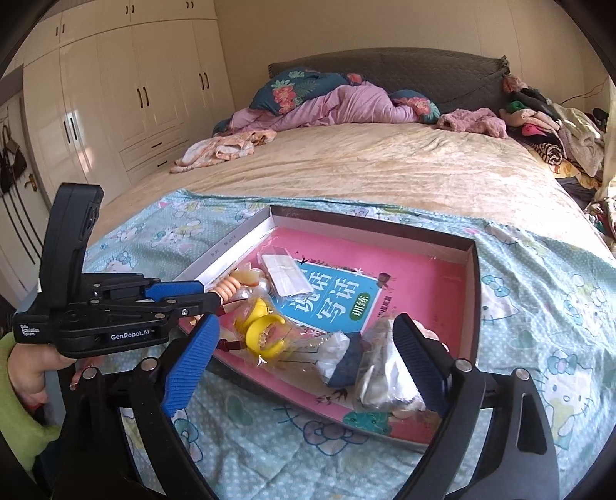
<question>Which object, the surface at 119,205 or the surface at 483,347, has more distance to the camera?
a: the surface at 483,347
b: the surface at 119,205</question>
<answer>b</answer>
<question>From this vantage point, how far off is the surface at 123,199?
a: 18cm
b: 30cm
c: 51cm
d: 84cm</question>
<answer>d</answer>
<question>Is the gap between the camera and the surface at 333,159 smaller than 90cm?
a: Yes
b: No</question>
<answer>a</answer>
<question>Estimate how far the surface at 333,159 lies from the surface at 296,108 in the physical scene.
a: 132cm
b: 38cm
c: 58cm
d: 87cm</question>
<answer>d</answer>
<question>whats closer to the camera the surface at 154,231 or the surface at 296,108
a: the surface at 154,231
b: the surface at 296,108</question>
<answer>a</answer>
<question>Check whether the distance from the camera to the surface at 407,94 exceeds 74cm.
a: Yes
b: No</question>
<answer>a</answer>
